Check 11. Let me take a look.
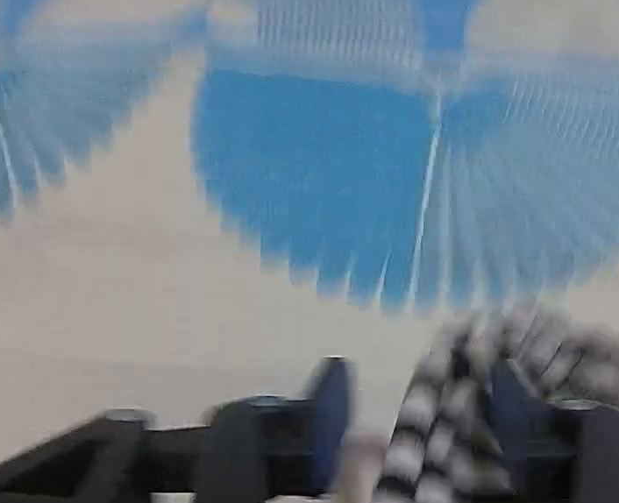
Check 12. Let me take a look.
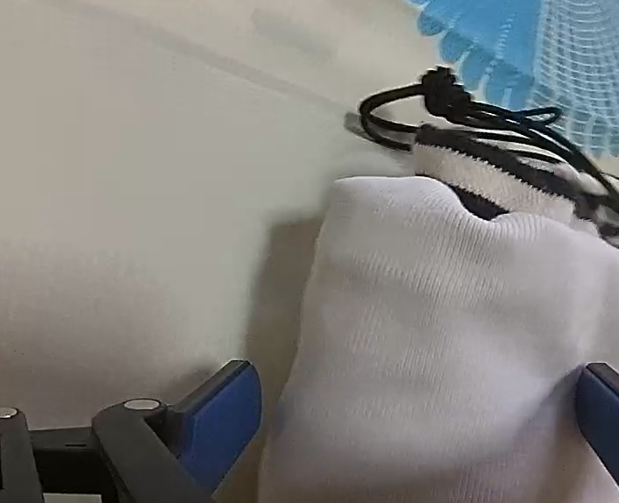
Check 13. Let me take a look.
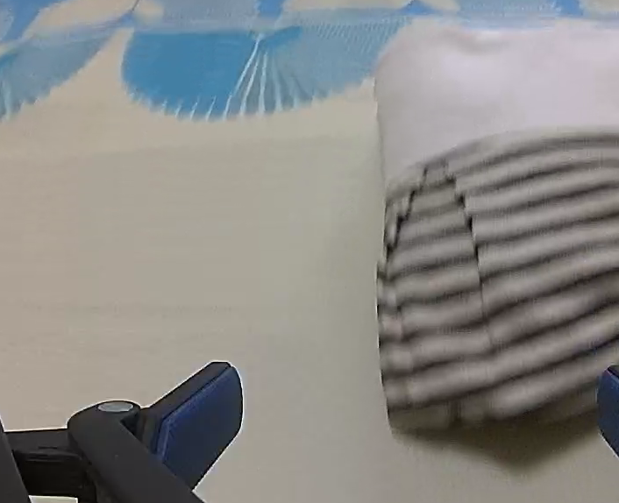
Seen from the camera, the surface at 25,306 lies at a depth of 16 in.
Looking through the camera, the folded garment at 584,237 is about 12 in away.
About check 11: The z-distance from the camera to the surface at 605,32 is 15 in.
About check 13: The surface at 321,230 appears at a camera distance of 16 in.
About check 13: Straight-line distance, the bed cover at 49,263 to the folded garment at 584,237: 13 in.
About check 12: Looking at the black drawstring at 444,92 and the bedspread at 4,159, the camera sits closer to the bedspread.
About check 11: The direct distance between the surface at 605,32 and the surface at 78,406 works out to 15 in.
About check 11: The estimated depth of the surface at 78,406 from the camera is 10 in.
